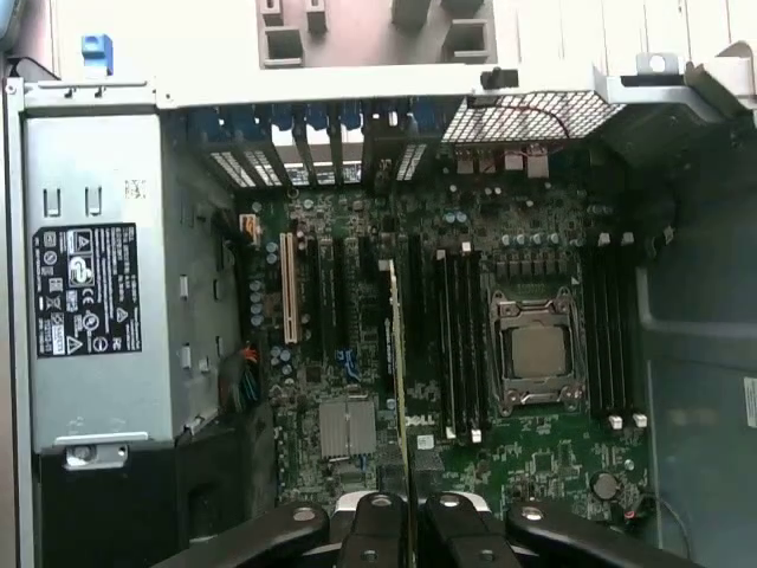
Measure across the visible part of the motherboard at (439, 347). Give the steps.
Real span ≈ 30.5 cm
Edge pixels: (260, 362), (631, 333)
Apparent span = √((631 − 260)² + (362 − 333)²) = 372 px
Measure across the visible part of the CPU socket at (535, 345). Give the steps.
Real span ≈ 8.4 cm
Edge pixels: (532, 301), (541, 404)
Apparent span = √((541 − 532)² + (404 − 301)²) = 103 px
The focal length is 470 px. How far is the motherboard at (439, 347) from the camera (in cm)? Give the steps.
Depth = focal length × real span ÷ apparent span = 470 × 30.5 ÷ 372 = 38.5 cm
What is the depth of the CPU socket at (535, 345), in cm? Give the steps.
Depth = focal length × real span ÷ apparent span = 470 × 8.4 ÷ 103 = 38.3 cm
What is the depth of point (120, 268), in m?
0.230
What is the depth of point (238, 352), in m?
0.329
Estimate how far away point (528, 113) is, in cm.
29.9
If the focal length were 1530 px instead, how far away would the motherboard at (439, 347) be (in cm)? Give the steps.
Depth = focal length × real span ÷ apparent span = 1530 × 30.5 ÷ 372 = 125.4 cm
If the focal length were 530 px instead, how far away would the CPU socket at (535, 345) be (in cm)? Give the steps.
Depth = focal length × real span ÷ apparent span = 530 × 8.4 ÷ 103 = 43.2 cm
